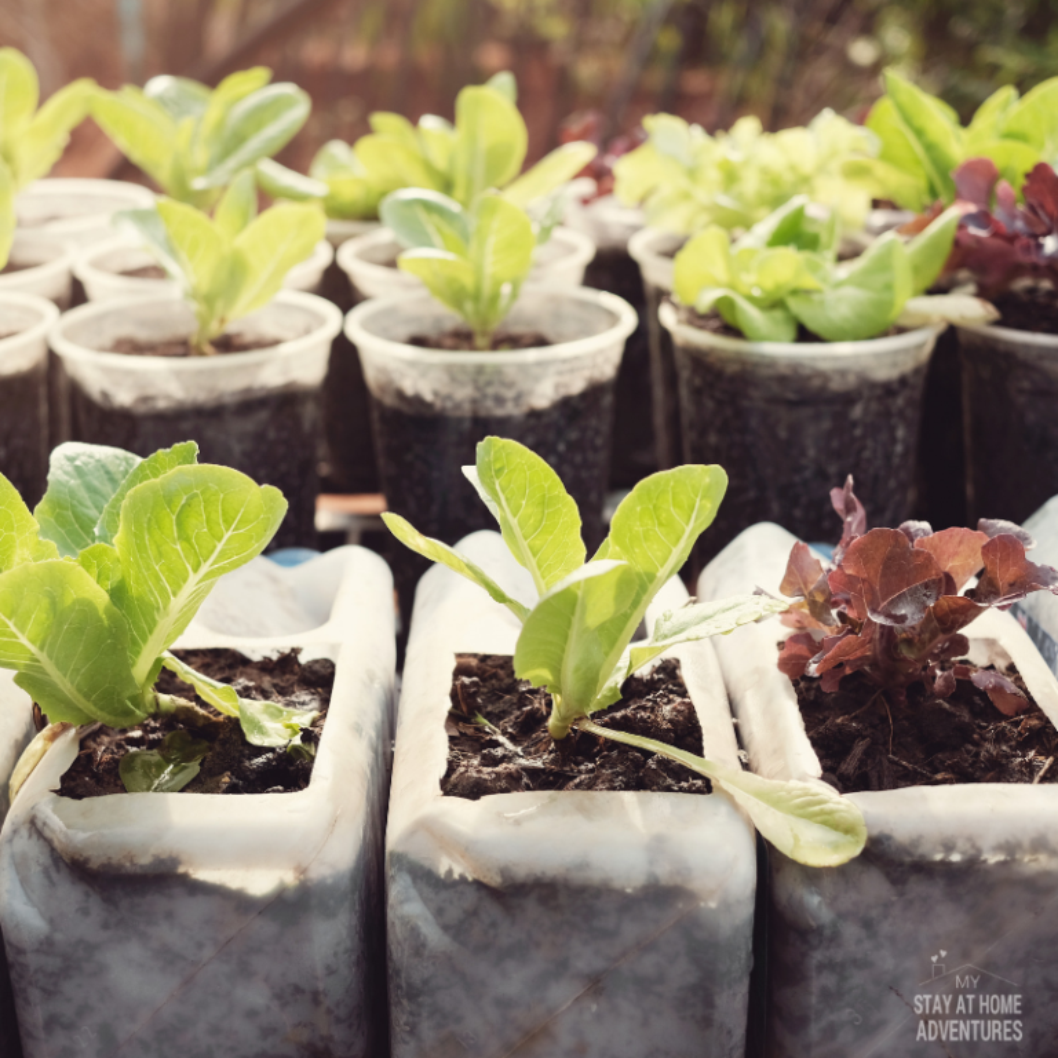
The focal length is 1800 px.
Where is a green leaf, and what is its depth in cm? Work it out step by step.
Position in the image: (773, 803)
Opposite edges: (580, 721), (864, 845)
Size in pixels = sqrt((864 - 580)^2 + (845 - 721)^2) = 310 px
Actual size: about 7.2 cm
Distance from the camera = focal length * actual size / size in pixels = 1800 * 7.2 / 310 = 41.8 cm
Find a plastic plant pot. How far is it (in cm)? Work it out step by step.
Position in the image: (486, 405)
Opposite edges: (379, 452), (633, 328)
Size in pixels = sqrt((633 - 379)^2 + (452 - 328)^2) = 283 px
Actual size: about 9.7 cm
Distance from the camera = focal length * actual size / size in pixels = 1800 * 9.7 / 283 = 61.7 cm
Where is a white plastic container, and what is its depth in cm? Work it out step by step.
Position in the image: (207, 390)
Opposite edges: (53, 343), (317, 423)
Size in pixels = sqrt((317 - 53)^2 + (423 - 343)^2) = 276 px
Actual size: about 9.4 cm
Distance from the camera = focal length * actual size / size in pixels = 1800 * 9.4 / 276 = 61.3 cm
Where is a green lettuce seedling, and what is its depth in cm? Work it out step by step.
Position in the image: (615, 615)
Opposite edges: (478, 445), (842, 858)
Size in pixels = sqrt((842 - 478)^2 + (858 - 445)^2) = 551 px
Actual size: about 13.4 cm
Distance from the camera = focal length * actual size / size in pixels = 1800 * 13.4 / 551 = 43.8 cm
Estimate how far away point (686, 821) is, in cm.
42.5
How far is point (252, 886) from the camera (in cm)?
42.1
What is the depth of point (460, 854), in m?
0.421
